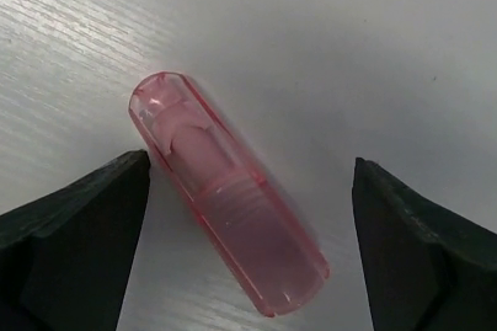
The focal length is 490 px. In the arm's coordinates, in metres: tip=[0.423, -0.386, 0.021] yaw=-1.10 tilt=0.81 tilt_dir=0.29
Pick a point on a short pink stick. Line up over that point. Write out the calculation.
Short pink stick: pixel (229, 196)
Spot straight below the gripper: (246, 168)
Offset right in the image ≈ -0.006 m
Offset up in the image ≈ -0.007 m
Image right, in the arm's axes = (cos(yaw), sin(yaw)) = (cos(-1.10), sin(-1.10)) = (0.454, -0.891)
Image up, in the arm's axes = (-sin(yaw), cos(yaw)) = (0.891, 0.454)
Move = offset right × image right + offset up × image up = -0.006 × (0.454, -0.891) + (-0.007) × (0.891, 0.454) = (-0.009, 0.002) m
New position = tip + move = (0.423, -0.386) + (-0.009, 0.002) = (0.414, -0.384) m
Length of the move = √((-0.009)² + 0.002²) = 0.009 m
Lined up already (within 0.02 m)? 0.009 < 0.02, so yes
